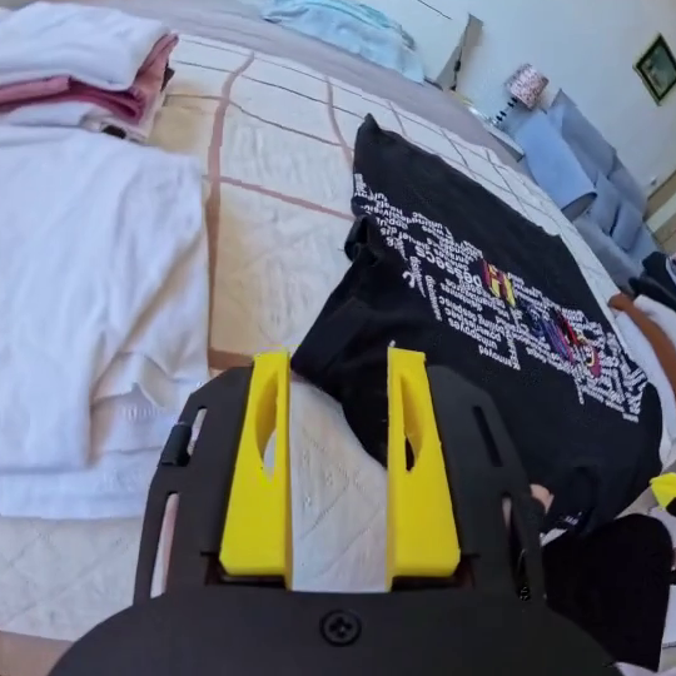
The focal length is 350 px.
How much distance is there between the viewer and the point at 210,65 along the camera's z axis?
1.747ft

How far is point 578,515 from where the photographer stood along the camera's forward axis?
33.5 centimetres

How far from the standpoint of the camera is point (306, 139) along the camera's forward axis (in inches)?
18.43

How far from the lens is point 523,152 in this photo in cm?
211.0

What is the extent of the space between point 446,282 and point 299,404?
0.256m

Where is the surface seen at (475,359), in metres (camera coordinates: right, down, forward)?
(0.139, 0.021, 0.340)

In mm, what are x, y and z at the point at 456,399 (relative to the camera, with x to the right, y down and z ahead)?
(35, 18, 99)

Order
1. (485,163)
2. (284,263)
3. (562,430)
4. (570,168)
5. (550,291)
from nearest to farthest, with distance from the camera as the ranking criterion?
(284,263) → (562,430) → (550,291) → (485,163) → (570,168)

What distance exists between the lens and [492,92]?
2.061 meters

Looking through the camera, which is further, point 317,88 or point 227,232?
point 317,88

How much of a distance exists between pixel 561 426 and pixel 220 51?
3.106 feet

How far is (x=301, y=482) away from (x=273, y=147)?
0.400 metres

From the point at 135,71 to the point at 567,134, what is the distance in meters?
2.926

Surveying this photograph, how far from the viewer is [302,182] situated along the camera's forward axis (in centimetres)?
38.8

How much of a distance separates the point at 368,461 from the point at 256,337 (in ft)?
0.373

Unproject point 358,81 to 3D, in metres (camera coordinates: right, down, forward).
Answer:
(0.069, -0.792, 0.928)

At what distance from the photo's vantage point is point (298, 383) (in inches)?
9.17

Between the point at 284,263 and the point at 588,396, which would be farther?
the point at 588,396

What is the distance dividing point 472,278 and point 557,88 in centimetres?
287.9

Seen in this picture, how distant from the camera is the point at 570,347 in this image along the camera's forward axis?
1.592ft

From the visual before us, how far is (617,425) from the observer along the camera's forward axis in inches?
17.98

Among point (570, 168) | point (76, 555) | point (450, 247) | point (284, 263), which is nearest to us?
point (76, 555)
